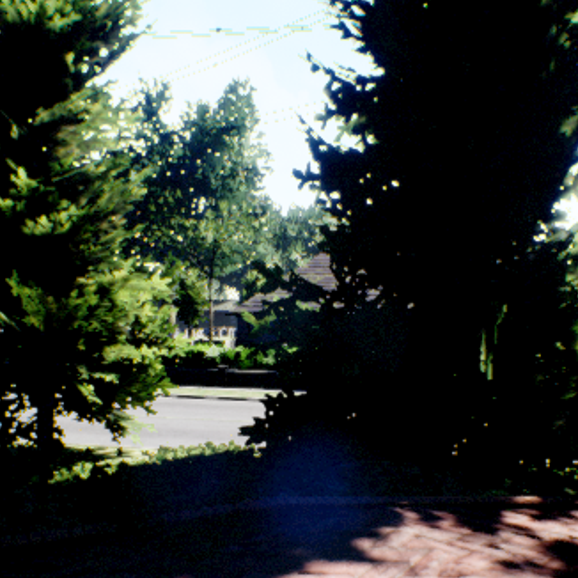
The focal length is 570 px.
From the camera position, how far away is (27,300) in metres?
6.60

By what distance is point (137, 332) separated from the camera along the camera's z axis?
8286mm

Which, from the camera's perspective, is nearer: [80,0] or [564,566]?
[564,566]

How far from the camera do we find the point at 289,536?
11.9 ft

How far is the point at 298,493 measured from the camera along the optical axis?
474cm

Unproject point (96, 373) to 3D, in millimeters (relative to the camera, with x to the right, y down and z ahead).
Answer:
(-2591, 1176, 7582)

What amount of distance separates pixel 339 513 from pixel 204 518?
3.41 ft

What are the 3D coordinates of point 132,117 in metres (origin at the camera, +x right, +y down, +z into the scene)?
(-2.15, -2.25, 8.35)

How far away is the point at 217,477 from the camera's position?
5080 millimetres

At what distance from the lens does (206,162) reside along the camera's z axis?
83.0m

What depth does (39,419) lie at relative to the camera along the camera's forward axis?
295 inches

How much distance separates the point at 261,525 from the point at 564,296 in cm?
378

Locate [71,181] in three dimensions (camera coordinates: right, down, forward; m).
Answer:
(-2.93, -1.36, 8.08)

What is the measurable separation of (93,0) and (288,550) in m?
7.84

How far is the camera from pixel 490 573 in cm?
313

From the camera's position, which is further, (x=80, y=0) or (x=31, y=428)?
(x=80, y=0)

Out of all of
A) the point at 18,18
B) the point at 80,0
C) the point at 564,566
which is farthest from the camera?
the point at 80,0

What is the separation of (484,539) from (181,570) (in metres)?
2.14

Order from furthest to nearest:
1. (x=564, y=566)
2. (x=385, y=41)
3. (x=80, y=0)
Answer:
(x=80, y=0) → (x=385, y=41) → (x=564, y=566)

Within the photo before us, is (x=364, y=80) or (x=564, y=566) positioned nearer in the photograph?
(x=564, y=566)

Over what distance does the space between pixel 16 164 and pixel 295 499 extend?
5841 millimetres

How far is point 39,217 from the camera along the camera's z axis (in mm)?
7595

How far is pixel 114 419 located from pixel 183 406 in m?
12.2
